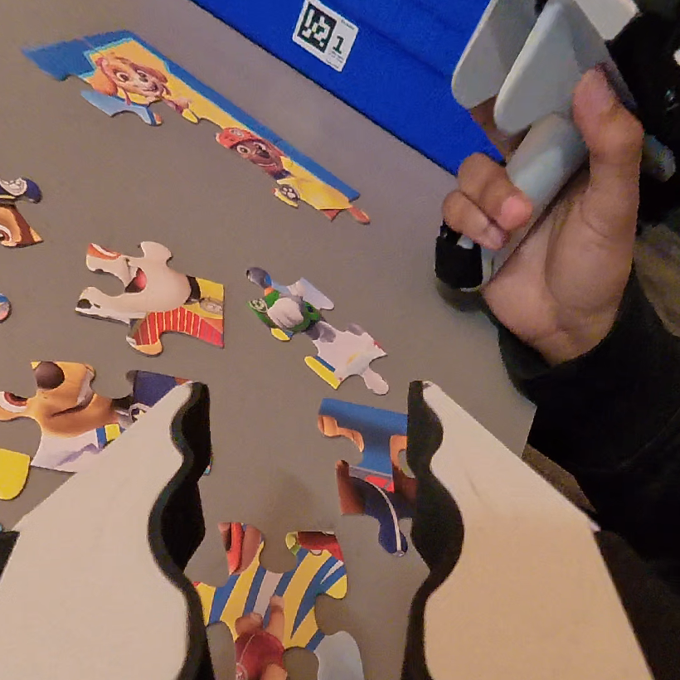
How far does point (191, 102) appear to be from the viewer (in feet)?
1.359

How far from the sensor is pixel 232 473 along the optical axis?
23.4 cm

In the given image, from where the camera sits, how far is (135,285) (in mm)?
283

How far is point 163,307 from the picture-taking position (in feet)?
0.920

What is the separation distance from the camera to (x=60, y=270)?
0.270 m

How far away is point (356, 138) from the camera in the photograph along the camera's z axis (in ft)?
1.578

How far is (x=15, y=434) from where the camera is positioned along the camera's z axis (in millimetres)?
207

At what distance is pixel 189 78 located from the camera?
17.10 inches

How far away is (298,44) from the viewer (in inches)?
19.79
